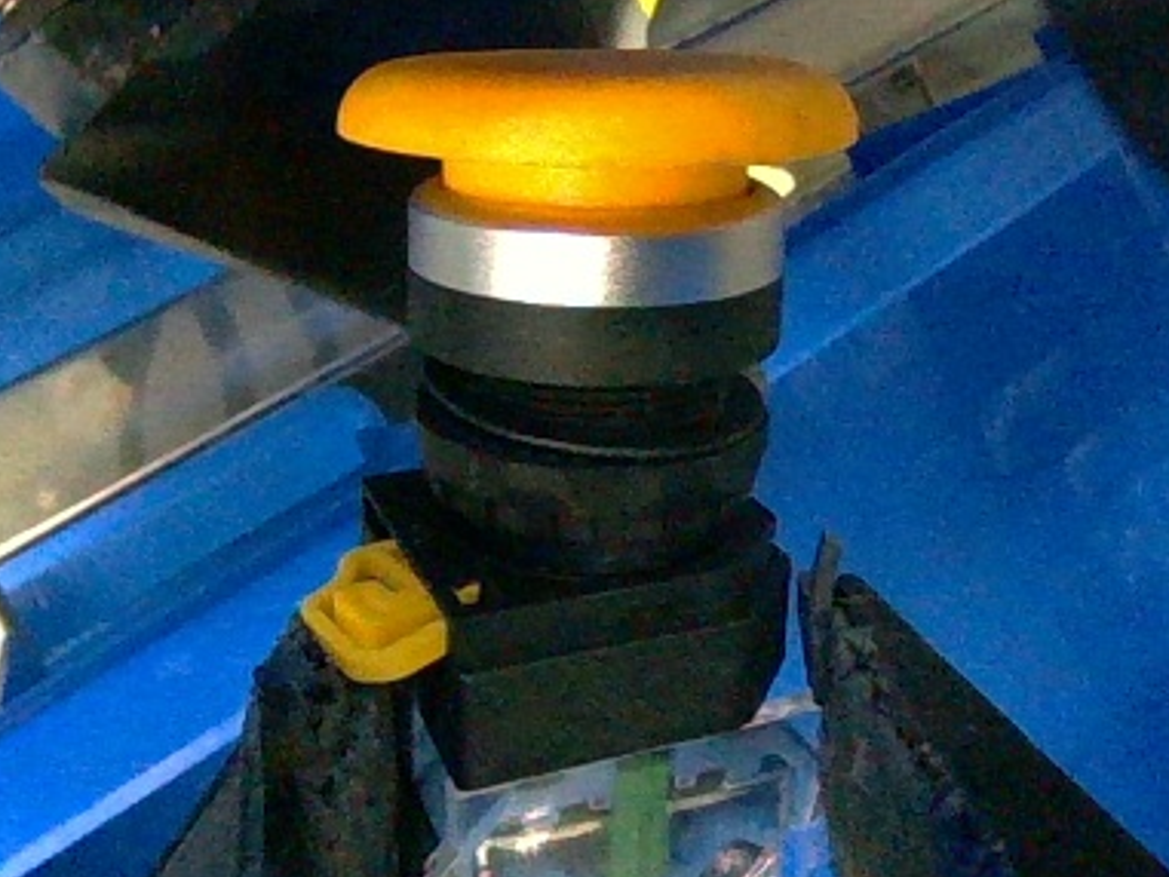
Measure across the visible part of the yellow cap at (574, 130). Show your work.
Real size ≈ 3.5 cm
Edges: (339, 130), (854, 130)
Size in the image = 854 - 339 = 515 px
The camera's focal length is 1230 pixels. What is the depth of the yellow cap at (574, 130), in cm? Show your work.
Depth = focal length · real size / size in the image = 1230 · 3.5 / 515 = 8.4 cm
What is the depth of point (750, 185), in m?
0.088
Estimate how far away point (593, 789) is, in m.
0.090
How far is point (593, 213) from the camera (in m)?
0.081
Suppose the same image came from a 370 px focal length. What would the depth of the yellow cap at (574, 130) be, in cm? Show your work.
Depth = focal length · real size / size in the image = 370 · 3.5 / 515 = 2.5 cm
